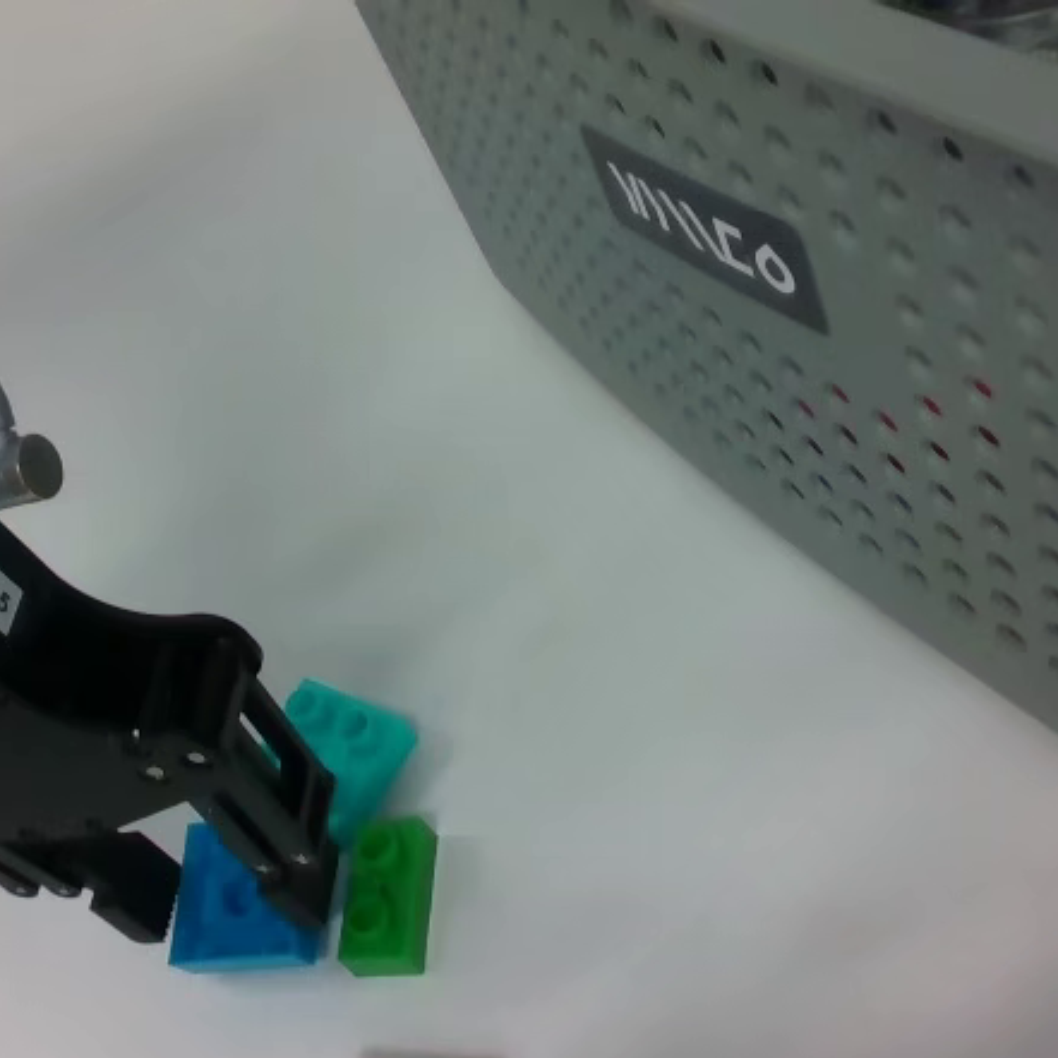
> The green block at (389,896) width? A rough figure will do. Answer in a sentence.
The physical width of the green block at (389,896) comes out to 2 centimetres.
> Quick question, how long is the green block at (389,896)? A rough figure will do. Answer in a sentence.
A ruler laid along the green block at (389,896) would read about 3 centimetres.
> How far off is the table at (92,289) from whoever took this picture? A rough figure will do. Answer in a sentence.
From the lens, the table is about 49 centimetres away.
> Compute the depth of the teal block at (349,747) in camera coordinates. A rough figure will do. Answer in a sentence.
The teal block at (349,747) sits 32 centimetres from the camera.
